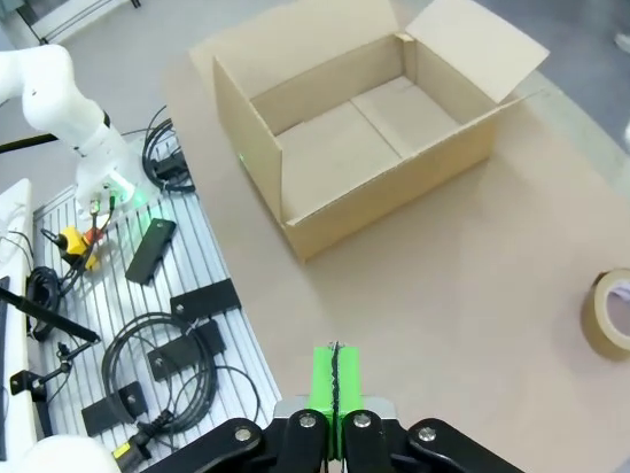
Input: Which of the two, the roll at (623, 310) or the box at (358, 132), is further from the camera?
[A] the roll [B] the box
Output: B
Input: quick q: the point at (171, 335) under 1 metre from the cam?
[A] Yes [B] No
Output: A
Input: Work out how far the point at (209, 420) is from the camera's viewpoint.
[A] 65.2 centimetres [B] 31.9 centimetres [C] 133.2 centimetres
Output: A
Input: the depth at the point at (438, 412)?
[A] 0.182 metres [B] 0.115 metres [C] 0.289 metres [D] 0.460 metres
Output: D
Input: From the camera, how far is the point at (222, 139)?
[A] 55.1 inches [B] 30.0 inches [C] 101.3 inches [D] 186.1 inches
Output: B
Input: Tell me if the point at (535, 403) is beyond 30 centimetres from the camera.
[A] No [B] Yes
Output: B
